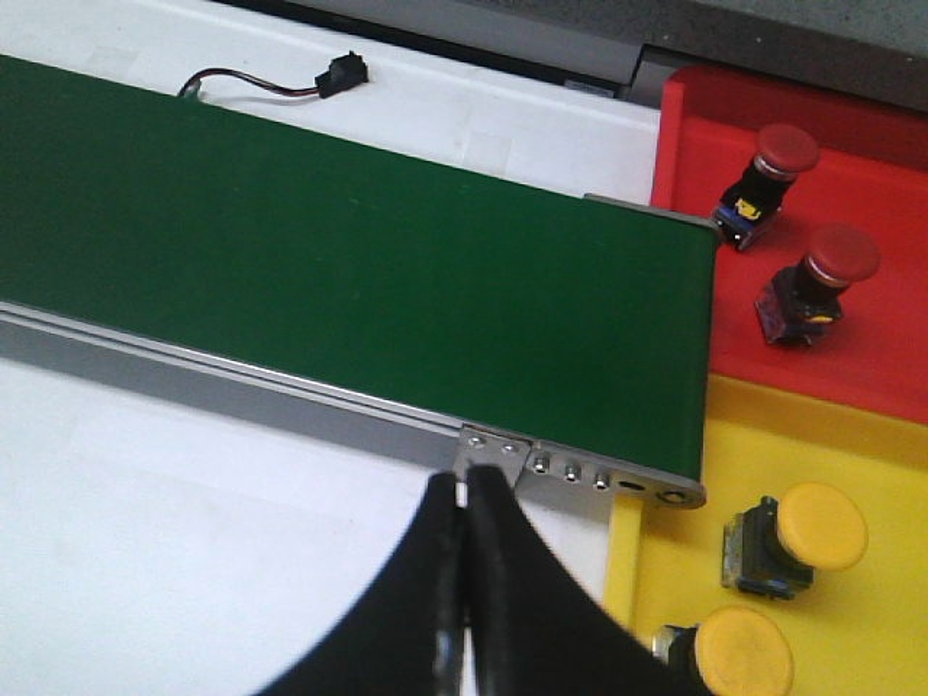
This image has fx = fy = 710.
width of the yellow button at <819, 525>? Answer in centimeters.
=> 3.7 cm.
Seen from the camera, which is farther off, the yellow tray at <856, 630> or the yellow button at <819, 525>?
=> The yellow tray.
